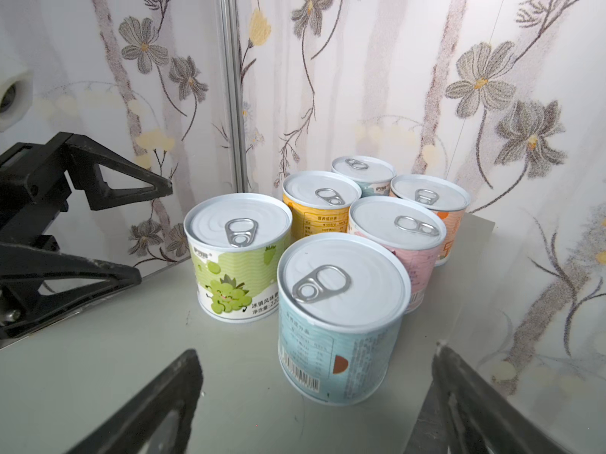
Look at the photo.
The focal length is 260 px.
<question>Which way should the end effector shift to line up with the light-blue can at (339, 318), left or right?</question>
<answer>right</answer>
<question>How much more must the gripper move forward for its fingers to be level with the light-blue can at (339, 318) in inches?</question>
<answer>1.1 inches</answer>
